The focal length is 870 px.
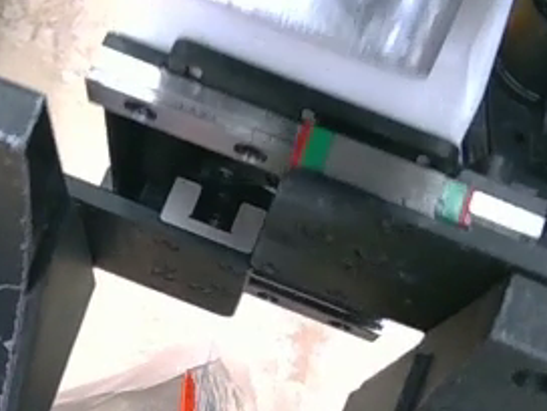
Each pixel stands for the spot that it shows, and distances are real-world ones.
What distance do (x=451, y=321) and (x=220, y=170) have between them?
0.168ft

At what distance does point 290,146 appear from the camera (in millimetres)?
143

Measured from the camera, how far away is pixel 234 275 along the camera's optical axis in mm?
183

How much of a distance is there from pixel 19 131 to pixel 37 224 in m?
0.026

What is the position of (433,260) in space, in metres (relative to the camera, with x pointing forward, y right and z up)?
(0.149, 0.027, -0.010)

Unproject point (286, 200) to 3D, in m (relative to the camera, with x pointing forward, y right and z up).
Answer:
(0.149, 0.002, 0.001)

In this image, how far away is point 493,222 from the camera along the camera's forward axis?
143 mm

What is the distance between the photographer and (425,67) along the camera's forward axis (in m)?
0.093

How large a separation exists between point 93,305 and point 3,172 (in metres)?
0.305

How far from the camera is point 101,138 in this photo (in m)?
0.476

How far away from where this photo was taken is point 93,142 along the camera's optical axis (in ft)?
1.558

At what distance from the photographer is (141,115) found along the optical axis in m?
0.143

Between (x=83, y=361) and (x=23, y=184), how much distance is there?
298mm

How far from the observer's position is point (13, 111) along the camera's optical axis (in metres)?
0.132

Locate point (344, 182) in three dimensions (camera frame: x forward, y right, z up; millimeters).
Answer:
(143, 11, 3)

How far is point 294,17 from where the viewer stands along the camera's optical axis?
8.9cm

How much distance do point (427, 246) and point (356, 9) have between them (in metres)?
0.065

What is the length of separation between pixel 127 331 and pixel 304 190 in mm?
301
